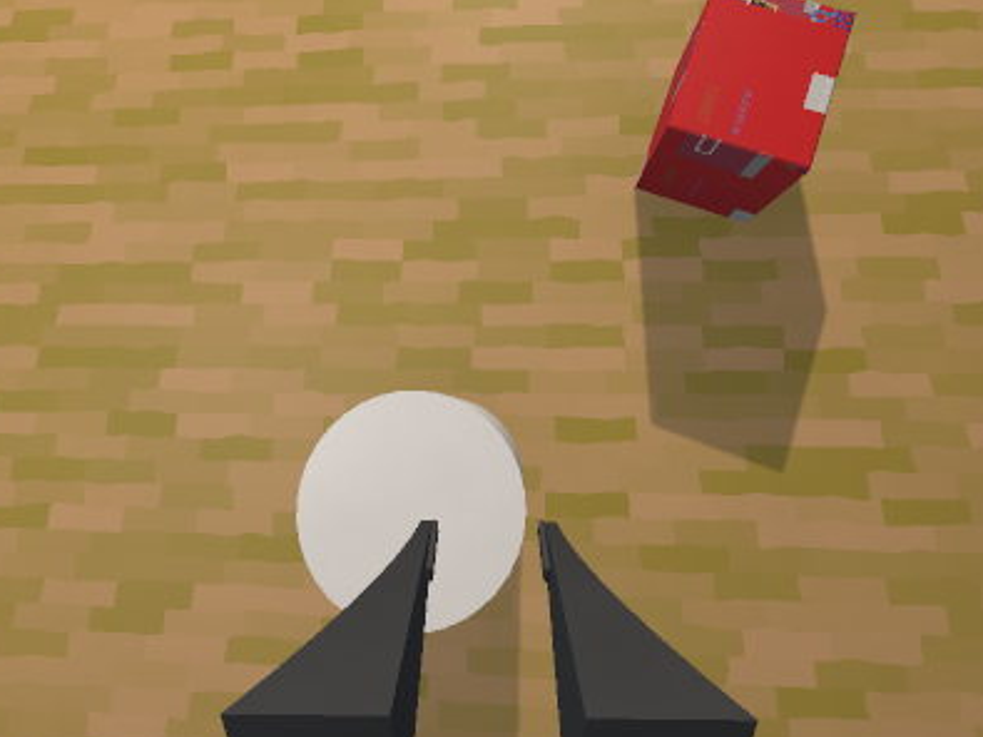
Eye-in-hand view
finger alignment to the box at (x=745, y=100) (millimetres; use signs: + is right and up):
[89, 97]
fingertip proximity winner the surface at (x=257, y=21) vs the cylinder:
cylinder
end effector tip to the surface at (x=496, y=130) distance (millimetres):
178
